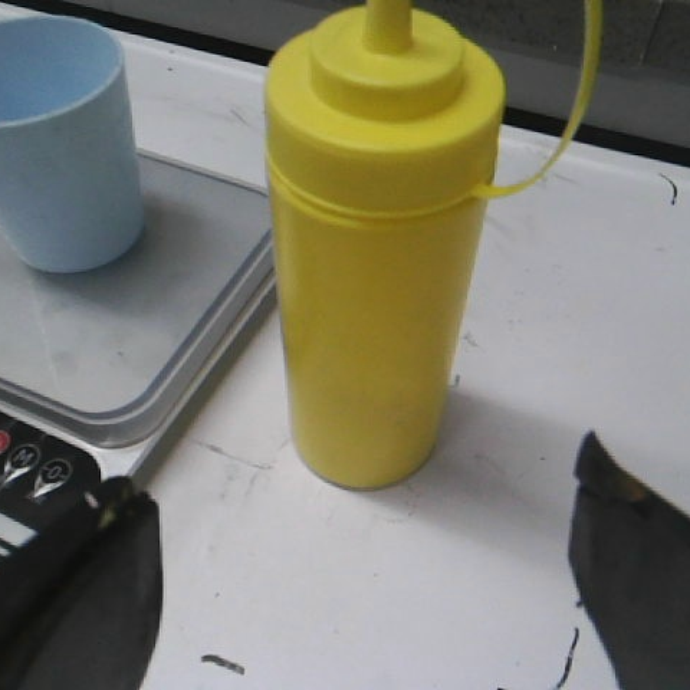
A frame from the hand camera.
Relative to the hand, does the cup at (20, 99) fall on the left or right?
I'd say left.
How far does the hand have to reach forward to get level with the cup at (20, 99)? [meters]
0.204 meters forward.
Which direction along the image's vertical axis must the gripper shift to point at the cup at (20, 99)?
Go up.
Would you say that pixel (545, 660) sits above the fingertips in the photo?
No.
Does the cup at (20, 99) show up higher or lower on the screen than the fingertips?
In the photo, the cup at (20, 99) appears higher than the fingertips.
